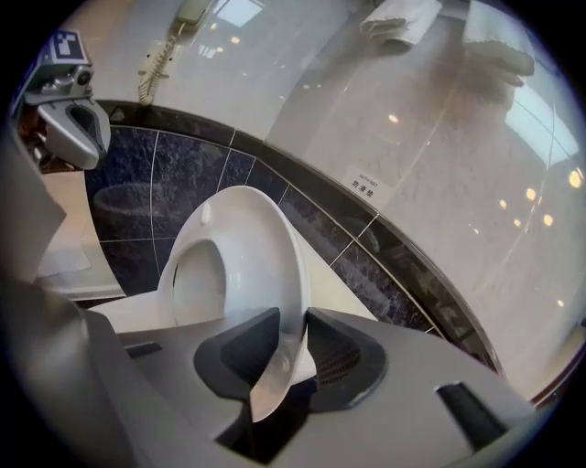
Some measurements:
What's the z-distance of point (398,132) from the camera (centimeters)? Approx. 18.4 centimetres
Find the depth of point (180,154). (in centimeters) Approx. 31.2 centimetres
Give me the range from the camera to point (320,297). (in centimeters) Approx. 22.3 centimetres
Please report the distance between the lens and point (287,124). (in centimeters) Approx. 36.6 centimetres
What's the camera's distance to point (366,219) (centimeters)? Approx. 24.4 centimetres
